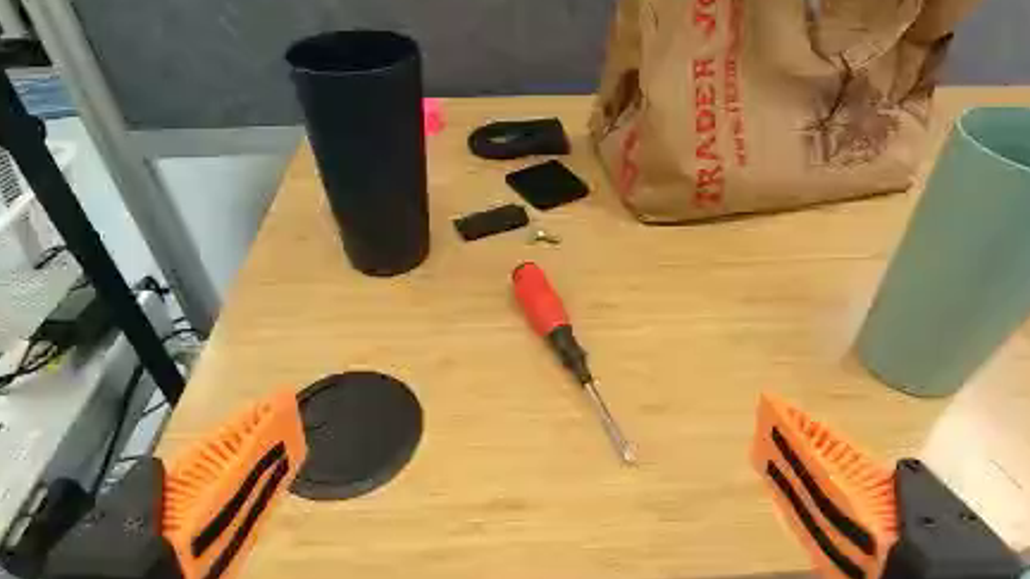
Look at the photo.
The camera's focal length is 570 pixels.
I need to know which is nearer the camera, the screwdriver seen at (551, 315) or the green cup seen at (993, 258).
The green cup.

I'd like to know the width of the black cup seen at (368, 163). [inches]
3.0 inches.

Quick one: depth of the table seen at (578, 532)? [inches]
11.9 inches.

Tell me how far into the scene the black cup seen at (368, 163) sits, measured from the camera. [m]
0.395 metres.

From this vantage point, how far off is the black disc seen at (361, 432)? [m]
0.348 metres.

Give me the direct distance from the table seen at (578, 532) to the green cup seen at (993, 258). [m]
0.263 metres.

